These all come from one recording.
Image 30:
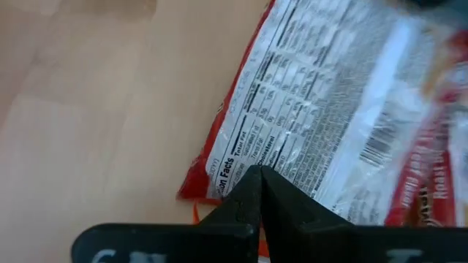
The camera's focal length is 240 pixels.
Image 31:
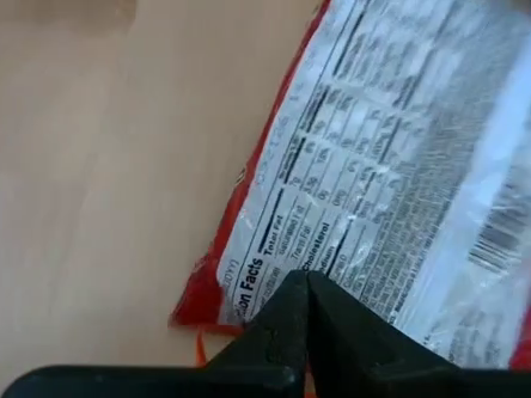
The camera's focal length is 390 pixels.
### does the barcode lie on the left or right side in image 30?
Right

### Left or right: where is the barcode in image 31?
Right

